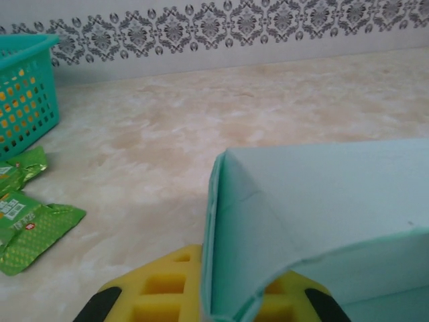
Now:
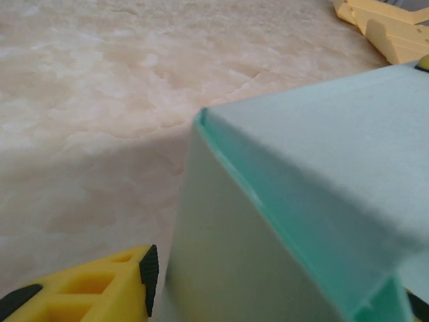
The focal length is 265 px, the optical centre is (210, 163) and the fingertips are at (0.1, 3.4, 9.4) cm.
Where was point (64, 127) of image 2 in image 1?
[180, 190]
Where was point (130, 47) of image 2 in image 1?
[242, 125]
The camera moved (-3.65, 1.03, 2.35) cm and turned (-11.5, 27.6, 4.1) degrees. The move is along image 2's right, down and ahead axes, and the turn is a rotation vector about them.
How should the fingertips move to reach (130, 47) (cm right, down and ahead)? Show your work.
In image 1: (242, 125)
Lens distortion: small
Corrected for the turn = (242, 125) rotated by (11.5, -27.6, -4.1) degrees = (102, 65)
Parallax in x = 102 - 130 = -28 px
Pixels from centre = 102 - 210 = -108 px
Depth = (focal length × move right - pixels from centre × move ahead) / parallax = (265 × (-3.65) - (-108) × 2.35) / (-28) = (-967.25 - (-253.8)) / (-28) = -713.45 / (-28) = 25.5 cm
Right of the camera = (x - centre x) × depth / focal length = (130 - 210) × 25.5 / 265 = -7.7 cm
Down from the camera = (y - centre y) × depth / focal length = (47 - 163) × 25.5 / 265 = -11.2 cm
From the fingertips = (right, down, depth) - fingertips = (-7.7, -11.2, 25.5) - (0.1, 3.4, 9.4) = (-7.8, -14.6, 16.1) cm
Between the fingers? no
